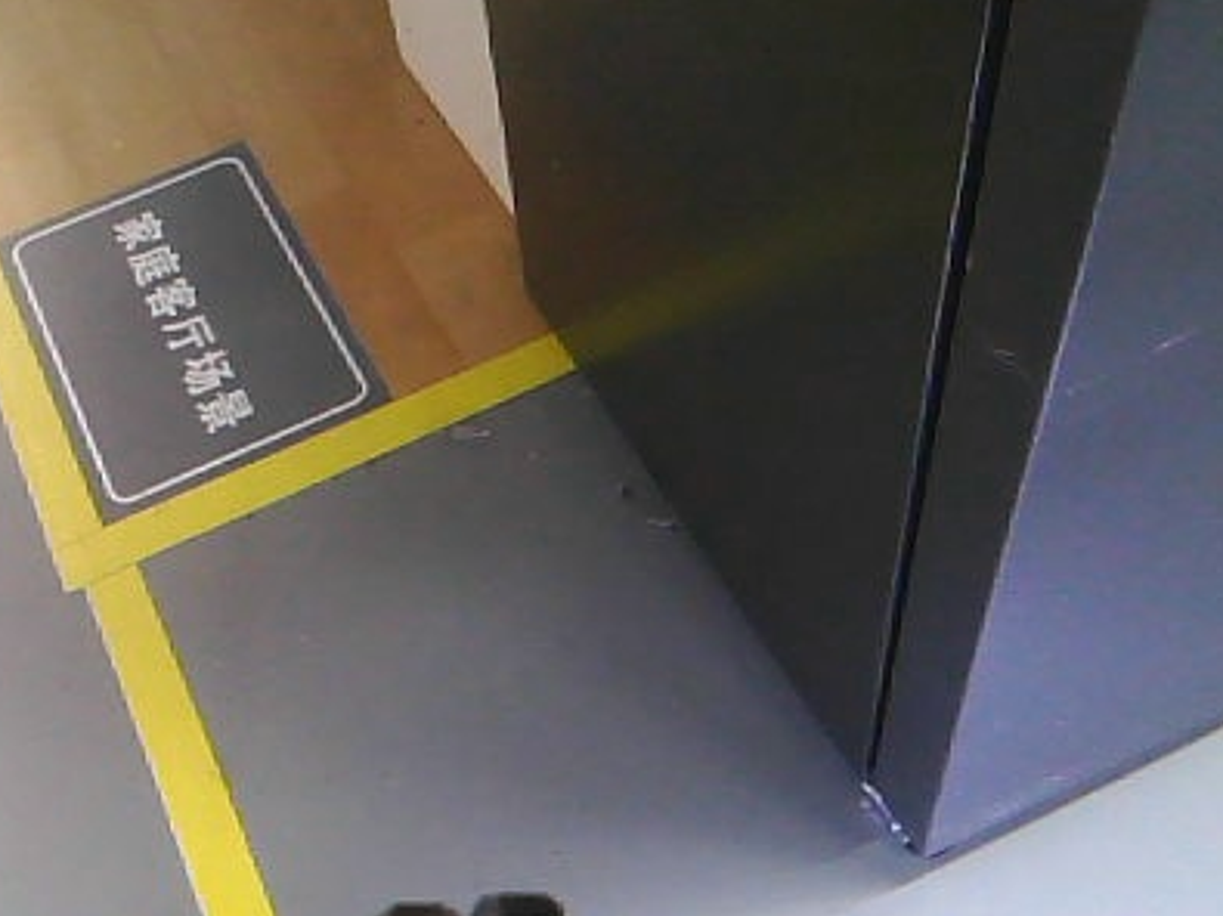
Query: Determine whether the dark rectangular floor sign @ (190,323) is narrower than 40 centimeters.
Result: yes
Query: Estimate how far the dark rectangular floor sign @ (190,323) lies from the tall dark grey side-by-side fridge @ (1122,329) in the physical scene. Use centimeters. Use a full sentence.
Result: The distance separating the tall dark grey side-by-side fridge @ (1122,329) and the dark rectangular floor sign @ (190,323) is roughly 104.7 centimeters.
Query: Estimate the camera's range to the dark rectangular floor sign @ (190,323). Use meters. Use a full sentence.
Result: The dark rectangular floor sign @ (190,323) lies at roughly 1.526 meters from the camera.
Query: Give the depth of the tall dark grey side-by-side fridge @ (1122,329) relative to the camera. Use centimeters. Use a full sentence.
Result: The distance from the camera to the tall dark grey side-by-side fridge @ (1122,329) is 65.2 centimeters.
